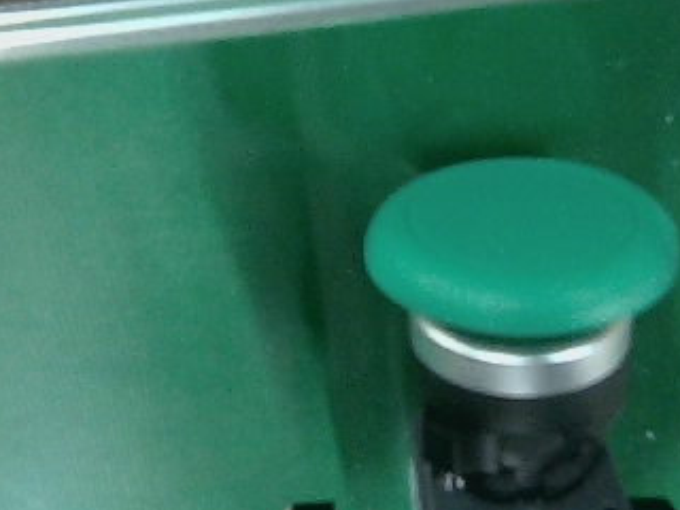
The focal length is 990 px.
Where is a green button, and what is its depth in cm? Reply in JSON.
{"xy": [521, 249], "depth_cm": 12.6}
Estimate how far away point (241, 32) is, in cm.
13.2
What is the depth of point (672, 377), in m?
0.158
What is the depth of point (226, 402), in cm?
15.5
